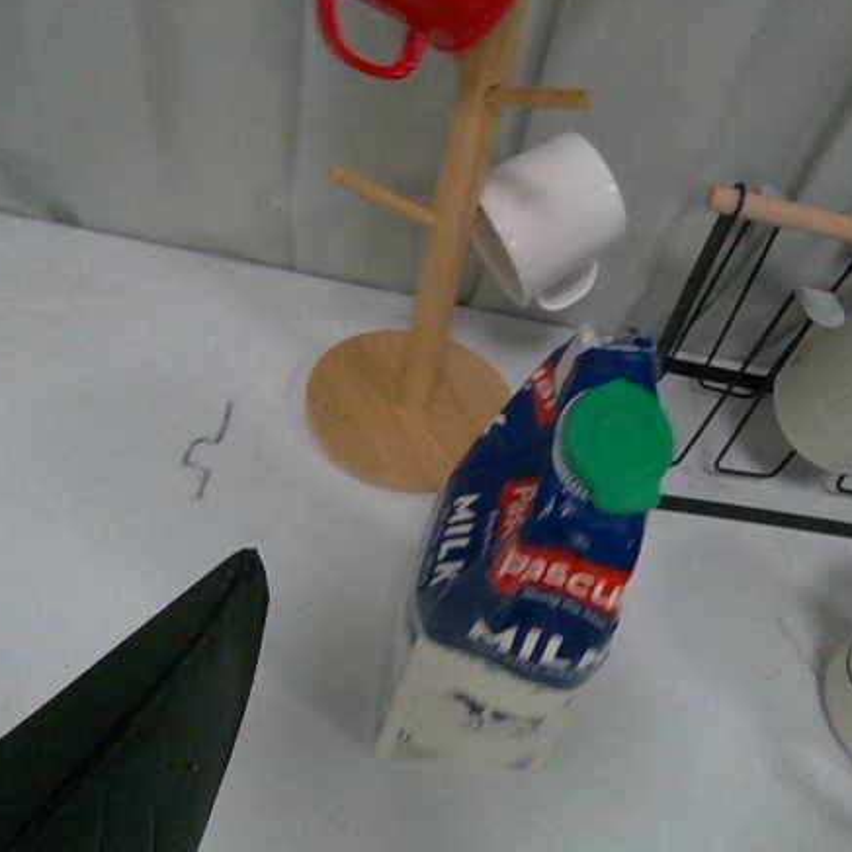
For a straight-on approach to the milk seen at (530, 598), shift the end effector 0.0 cm to the left and 9.2 cm down.
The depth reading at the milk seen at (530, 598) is 22.3 cm.
